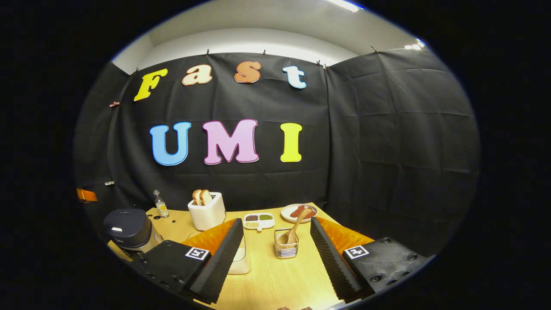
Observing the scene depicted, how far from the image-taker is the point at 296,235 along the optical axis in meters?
0.399

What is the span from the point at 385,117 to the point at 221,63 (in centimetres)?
137.7

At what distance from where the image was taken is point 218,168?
83.1 cm

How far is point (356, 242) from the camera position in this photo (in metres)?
0.074

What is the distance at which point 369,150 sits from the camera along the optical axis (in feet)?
2.864

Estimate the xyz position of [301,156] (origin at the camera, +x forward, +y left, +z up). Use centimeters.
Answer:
(104.4, -19.5, 1.3)

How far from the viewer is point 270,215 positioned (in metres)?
0.705

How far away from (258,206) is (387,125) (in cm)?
117.3

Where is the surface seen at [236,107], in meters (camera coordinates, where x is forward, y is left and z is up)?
(0.860, 0.276, 0.396)

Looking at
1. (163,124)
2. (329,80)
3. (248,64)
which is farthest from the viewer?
(329,80)

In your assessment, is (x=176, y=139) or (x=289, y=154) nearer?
(x=176, y=139)

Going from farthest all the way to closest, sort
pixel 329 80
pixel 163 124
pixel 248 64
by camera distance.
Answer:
1. pixel 329 80
2. pixel 248 64
3. pixel 163 124

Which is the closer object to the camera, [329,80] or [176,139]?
[176,139]

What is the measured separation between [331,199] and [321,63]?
1.685 metres

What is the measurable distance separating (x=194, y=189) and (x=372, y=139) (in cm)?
133.0

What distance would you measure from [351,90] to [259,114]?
2.994 feet

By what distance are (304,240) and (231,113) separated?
3.025 feet

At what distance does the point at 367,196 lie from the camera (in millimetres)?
839

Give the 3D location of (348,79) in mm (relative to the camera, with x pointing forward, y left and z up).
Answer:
(1021, -721, 888)

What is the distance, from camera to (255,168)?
3.010 feet

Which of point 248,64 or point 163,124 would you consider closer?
point 163,124

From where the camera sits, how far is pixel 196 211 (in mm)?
495

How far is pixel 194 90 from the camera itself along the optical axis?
0.746 meters
